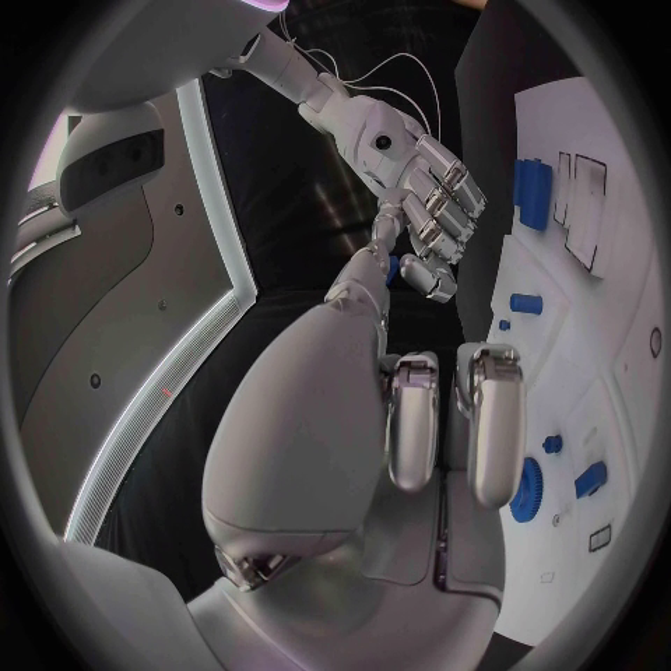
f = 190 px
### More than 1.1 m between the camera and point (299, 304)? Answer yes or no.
yes

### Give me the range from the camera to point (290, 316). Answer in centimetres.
131.2 cm

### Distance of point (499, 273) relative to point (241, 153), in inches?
61.8 in

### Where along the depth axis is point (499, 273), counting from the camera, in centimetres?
22.7 cm

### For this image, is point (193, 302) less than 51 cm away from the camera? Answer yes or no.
no

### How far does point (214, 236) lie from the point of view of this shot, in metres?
1.240 m

